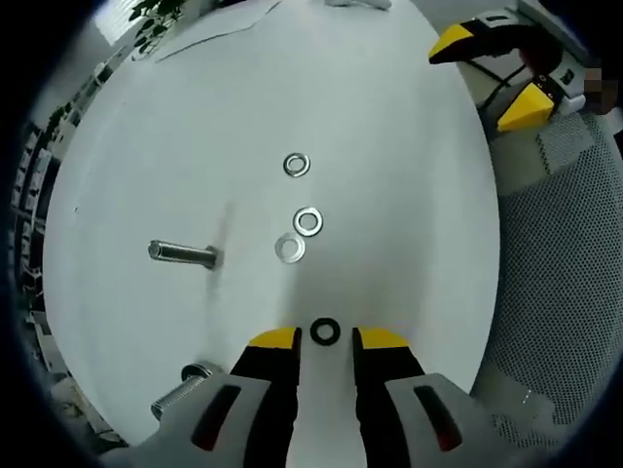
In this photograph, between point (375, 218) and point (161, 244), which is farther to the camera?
point (375, 218)

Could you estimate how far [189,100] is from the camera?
16.2cm

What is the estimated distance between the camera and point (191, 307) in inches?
5.05

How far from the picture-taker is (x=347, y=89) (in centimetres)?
15.4

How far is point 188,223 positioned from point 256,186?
0.210 ft

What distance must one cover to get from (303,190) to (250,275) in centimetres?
6.8

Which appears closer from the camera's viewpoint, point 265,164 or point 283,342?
point 283,342

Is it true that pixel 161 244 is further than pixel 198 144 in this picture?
No

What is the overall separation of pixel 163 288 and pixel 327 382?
150 mm

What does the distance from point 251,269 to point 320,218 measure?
58 millimetres

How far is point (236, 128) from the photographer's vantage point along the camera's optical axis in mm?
150

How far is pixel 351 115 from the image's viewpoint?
5.83 inches

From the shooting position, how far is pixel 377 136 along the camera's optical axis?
14.4 cm

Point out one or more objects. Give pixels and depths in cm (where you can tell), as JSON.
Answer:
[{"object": "threaded stud", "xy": [184, 253], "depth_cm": 9.4}, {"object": "grey mesh chair", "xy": [565, 292]}, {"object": "white table", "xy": [389, 146], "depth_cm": 14.3}, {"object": "black washer", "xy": [324, 331], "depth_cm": 12.5}]

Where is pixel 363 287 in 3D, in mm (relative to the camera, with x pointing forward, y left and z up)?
(128, -27, -32)

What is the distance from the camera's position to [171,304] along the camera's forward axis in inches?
5.07

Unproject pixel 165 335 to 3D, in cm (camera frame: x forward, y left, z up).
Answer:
(12.5, 13.6, -8.5)

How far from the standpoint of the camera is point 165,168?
14.7 centimetres
